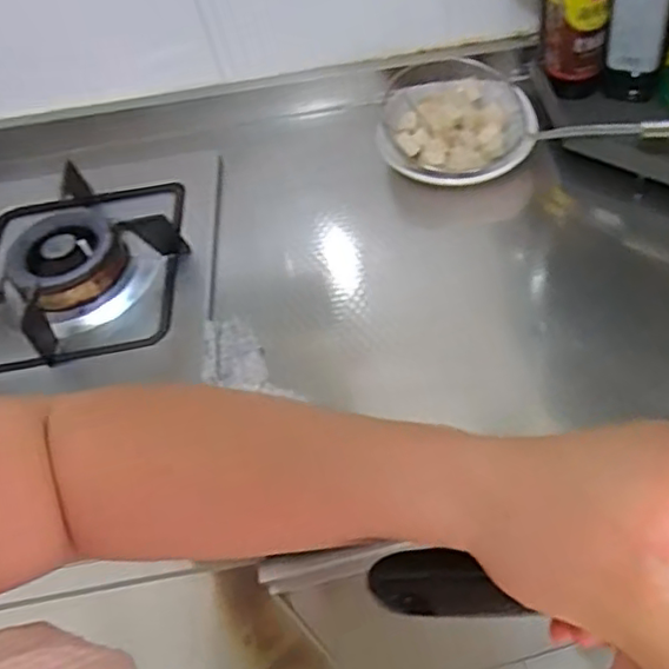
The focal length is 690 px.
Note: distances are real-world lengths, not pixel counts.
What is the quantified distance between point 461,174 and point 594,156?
6.65 inches

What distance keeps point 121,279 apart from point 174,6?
476 mm

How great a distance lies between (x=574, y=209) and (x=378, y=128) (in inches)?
11.77

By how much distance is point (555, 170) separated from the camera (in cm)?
81.5

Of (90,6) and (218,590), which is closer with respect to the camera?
(90,6)

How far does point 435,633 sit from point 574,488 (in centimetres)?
101.0

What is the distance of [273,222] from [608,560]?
0.697 metres

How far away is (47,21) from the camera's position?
971 millimetres

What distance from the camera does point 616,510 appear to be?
212mm

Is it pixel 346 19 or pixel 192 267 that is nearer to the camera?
pixel 192 267

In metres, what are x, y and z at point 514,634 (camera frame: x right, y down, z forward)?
(0.292, 0.481, 1.114)

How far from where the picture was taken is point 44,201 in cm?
90.1

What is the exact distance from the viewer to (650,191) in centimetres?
74.3

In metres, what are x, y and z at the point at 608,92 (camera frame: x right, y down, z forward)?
(0.348, -0.309, 0.824)

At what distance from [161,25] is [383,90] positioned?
1.166 ft

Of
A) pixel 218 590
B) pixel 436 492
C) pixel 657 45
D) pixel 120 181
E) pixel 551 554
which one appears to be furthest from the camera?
pixel 218 590

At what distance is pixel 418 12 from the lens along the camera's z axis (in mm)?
1257

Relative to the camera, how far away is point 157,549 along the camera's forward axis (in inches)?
12.68

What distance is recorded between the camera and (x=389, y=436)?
0.266 m

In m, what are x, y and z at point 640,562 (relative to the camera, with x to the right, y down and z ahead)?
(0.093, 0.069, 0.204)

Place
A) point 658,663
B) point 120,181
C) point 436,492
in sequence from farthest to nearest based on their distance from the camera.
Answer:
point 120,181, point 436,492, point 658,663

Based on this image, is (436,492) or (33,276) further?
(33,276)

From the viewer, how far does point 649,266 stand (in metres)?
0.674
